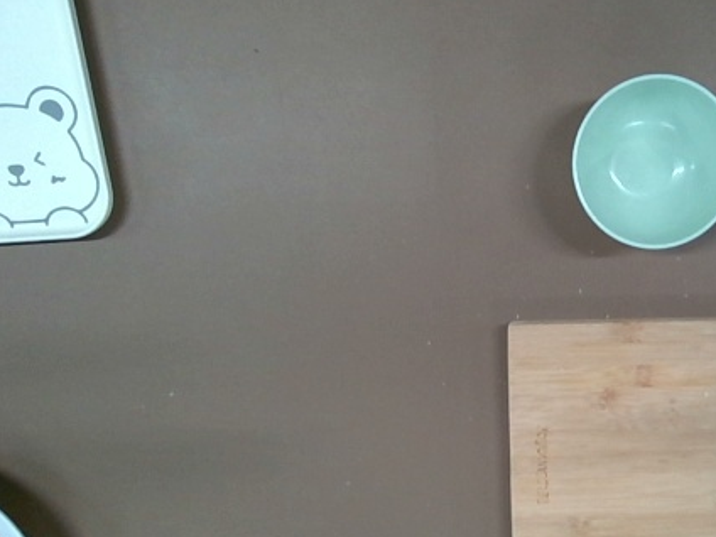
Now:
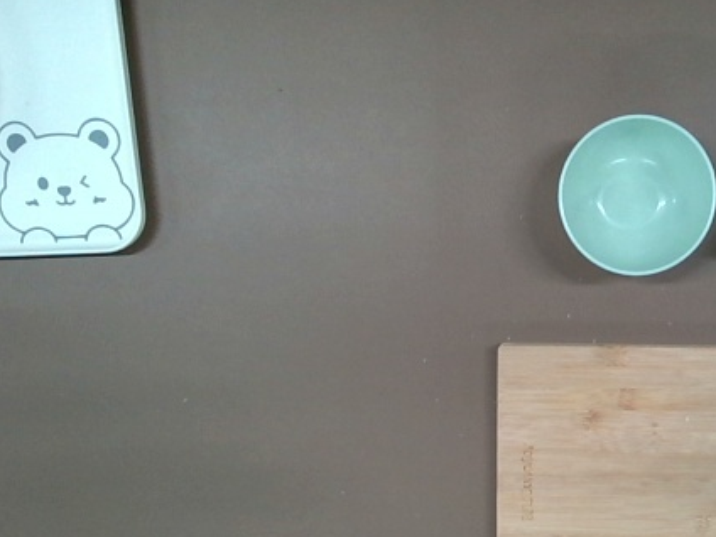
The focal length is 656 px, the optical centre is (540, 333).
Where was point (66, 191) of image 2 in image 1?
[19, 170]
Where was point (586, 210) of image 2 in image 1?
[599, 178]
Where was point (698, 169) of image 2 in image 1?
out of view
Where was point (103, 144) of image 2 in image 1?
[58, 116]
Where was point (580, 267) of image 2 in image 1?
[592, 239]
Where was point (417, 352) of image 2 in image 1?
[421, 334]
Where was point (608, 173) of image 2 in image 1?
[622, 137]
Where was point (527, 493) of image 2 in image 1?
[542, 477]
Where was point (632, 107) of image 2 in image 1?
[646, 64]
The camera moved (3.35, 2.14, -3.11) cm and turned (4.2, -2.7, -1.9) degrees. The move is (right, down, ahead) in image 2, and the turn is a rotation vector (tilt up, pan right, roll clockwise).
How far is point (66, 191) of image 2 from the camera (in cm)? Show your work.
Same point in image 1: (19, 170)
Lens distortion: too large to triangulate
Depth by eye ≈ 54.7 cm
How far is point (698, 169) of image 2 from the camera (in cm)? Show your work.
Same point in image 1: out of view, so can't triangulate
Depth by eye ≈ 49.7 cm
